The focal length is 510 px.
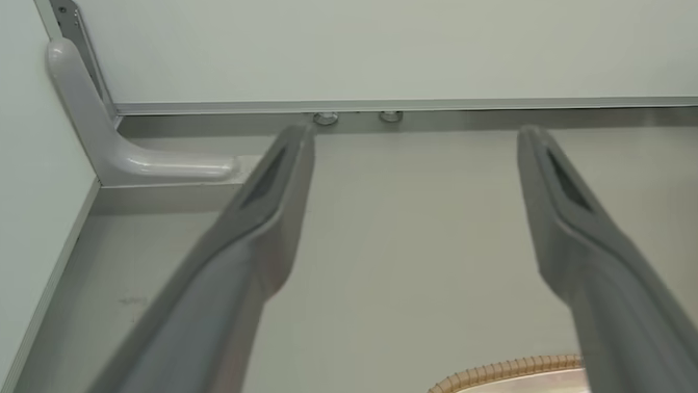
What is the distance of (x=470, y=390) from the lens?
0.382 m

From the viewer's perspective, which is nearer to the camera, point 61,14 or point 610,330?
point 610,330

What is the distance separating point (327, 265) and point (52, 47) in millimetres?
359

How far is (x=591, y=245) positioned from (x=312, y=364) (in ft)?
1.636

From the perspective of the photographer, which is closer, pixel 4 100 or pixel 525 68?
pixel 4 100

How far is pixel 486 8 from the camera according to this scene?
595 millimetres

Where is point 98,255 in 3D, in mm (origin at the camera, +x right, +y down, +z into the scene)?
(-286, 65, 626)

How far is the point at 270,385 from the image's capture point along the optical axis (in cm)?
53.1

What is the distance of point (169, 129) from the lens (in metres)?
0.759

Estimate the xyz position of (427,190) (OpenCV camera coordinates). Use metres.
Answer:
(0.108, -0.008, 0.694)

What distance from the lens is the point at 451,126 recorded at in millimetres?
783

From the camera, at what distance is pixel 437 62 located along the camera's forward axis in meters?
0.654

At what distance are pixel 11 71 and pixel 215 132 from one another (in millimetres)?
349

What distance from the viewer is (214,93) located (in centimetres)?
67.3

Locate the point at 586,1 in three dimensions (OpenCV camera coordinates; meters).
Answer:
(0.302, -0.246, 0.591)

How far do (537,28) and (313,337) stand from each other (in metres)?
0.462

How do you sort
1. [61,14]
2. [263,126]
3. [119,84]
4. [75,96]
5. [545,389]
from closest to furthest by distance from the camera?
[545,389]
[75,96]
[61,14]
[119,84]
[263,126]

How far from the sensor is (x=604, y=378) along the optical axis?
6.8 centimetres

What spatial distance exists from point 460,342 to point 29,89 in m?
0.476

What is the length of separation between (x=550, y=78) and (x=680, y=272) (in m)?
0.300

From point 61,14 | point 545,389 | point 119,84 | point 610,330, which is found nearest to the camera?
point 610,330

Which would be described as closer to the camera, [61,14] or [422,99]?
[61,14]

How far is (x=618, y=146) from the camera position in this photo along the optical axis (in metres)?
0.758
